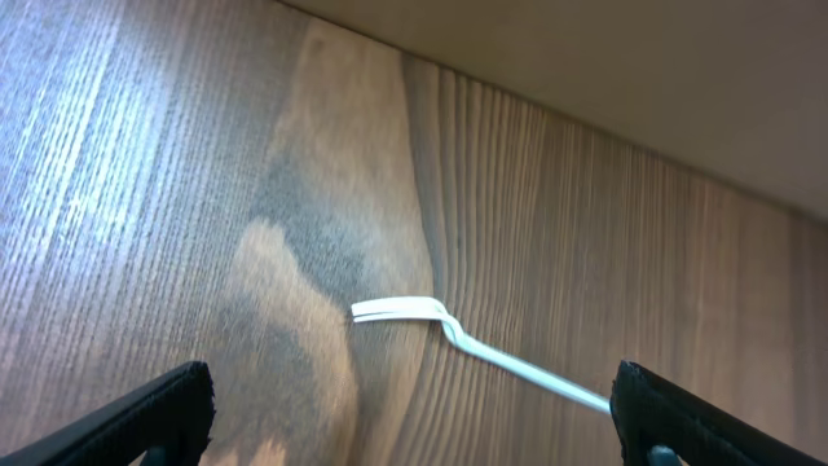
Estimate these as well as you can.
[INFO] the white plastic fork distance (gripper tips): 12.0 centimetres
